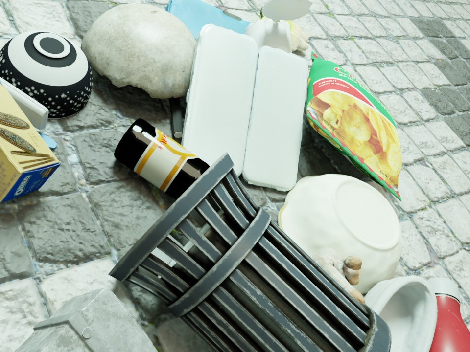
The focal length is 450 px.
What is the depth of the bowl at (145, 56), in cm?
63.3
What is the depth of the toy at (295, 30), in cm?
87.4
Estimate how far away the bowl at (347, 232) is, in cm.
62.8
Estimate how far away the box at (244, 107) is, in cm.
62.9
